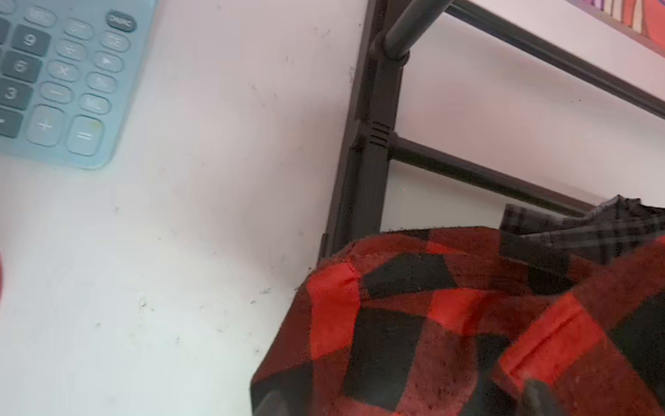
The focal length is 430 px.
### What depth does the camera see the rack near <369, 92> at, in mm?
355

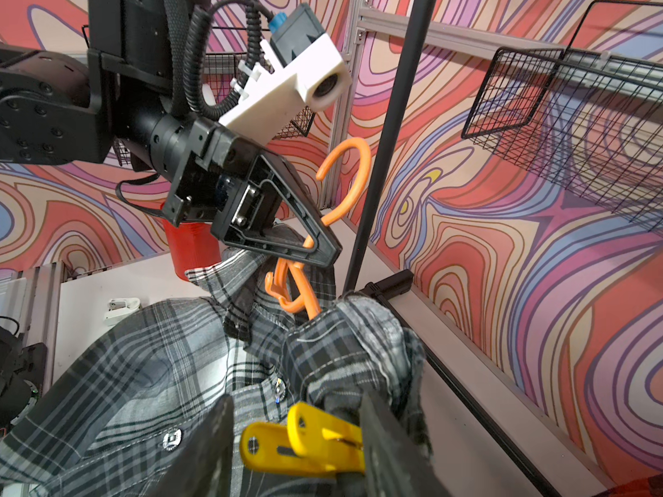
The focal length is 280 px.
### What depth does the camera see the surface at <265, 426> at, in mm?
77

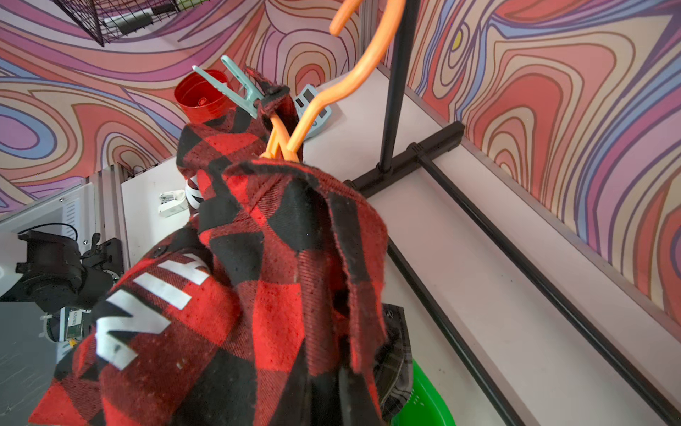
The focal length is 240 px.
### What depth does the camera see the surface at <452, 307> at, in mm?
377

